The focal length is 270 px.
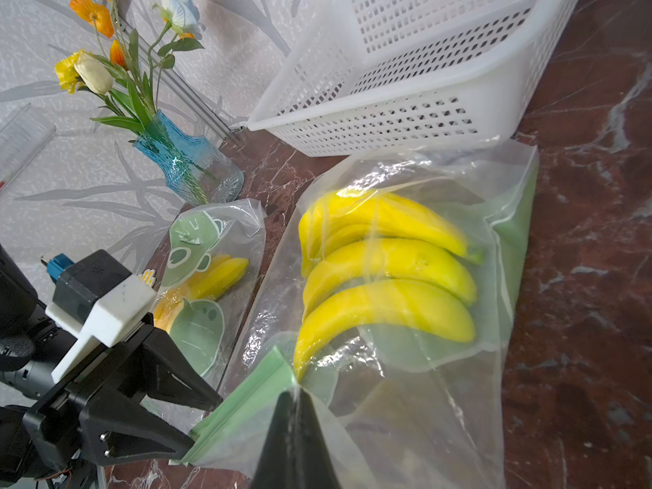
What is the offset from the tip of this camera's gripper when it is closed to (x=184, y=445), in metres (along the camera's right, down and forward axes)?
(-0.087, 0.079, 0.084)

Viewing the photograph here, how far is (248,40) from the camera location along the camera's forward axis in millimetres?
575

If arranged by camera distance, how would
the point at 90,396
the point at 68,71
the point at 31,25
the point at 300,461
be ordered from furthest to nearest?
the point at 31,25 > the point at 68,71 > the point at 90,396 > the point at 300,461

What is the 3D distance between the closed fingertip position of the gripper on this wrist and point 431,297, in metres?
0.129

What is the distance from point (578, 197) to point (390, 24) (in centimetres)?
34.2

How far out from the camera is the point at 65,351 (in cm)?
19.1

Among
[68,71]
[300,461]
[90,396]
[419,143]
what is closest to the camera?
[300,461]

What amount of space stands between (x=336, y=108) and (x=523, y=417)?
24.5cm

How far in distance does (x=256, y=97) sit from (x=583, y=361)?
755 millimetres

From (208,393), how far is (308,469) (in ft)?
0.617

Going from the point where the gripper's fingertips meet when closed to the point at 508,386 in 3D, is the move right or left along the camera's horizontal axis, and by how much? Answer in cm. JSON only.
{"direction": "right", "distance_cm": 12.0}

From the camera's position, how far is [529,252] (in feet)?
0.694

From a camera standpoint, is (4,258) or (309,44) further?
(309,44)

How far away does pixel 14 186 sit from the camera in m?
0.542

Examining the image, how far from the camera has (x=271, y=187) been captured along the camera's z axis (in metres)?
0.488

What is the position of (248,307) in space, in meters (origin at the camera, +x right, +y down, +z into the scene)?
(-0.106, 0.078, 0.357)

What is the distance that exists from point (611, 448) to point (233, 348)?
0.313m

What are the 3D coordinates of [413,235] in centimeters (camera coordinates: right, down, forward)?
(6.2, -0.6, 21.3)

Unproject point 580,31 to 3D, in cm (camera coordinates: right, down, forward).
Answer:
(22.5, -17.8, 27.9)

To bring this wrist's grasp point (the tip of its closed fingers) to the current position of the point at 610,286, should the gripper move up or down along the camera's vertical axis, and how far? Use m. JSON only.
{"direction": "up", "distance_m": 0.029}

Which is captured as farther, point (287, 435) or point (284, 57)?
point (284, 57)

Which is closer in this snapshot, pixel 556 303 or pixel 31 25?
pixel 556 303

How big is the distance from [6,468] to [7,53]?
746mm

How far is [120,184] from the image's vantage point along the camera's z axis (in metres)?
0.688

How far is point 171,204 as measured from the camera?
784 mm

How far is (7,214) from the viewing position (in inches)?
21.13

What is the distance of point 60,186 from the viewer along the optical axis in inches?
23.54
